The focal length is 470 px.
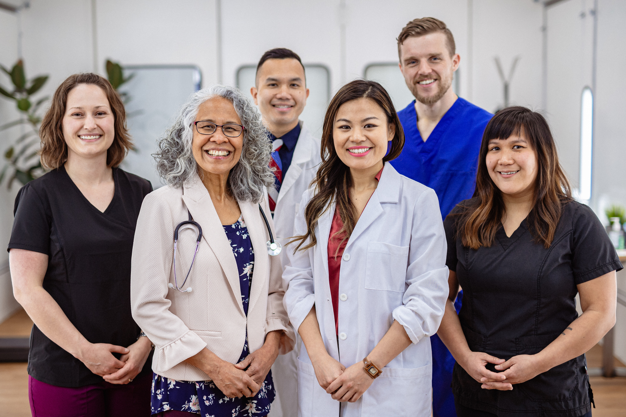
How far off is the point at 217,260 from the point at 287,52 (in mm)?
1297

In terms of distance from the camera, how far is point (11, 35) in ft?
15.9

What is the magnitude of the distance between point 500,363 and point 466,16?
4.26 metres

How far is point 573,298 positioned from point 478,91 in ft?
12.4

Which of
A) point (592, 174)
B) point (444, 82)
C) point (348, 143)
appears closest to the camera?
point (348, 143)

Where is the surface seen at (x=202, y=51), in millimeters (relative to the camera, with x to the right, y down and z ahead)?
(-1154, -1641, 4938)

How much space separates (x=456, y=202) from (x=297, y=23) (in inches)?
136

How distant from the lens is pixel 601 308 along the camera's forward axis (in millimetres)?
1495

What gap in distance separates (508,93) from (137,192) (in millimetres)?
4241

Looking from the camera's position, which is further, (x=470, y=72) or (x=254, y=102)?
(x=470, y=72)

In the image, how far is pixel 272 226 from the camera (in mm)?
1777

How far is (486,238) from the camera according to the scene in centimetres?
160

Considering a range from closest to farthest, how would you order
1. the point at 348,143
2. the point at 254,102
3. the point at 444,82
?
the point at 348,143
the point at 444,82
the point at 254,102

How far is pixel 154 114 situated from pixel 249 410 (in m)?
4.12

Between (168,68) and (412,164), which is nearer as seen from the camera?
(412,164)

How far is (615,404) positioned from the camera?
330cm

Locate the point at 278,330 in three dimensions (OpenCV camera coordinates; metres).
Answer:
(-0.12, 0.43, 1.67)

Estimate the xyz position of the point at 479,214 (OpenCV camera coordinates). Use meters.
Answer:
(0.58, 0.02, 1.63)

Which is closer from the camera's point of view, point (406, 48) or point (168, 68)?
point (406, 48)

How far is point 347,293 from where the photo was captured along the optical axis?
1528 millimetres

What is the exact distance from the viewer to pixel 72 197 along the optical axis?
1.74 meters

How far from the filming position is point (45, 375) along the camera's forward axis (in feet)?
5.55

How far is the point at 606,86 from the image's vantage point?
4.06 metres
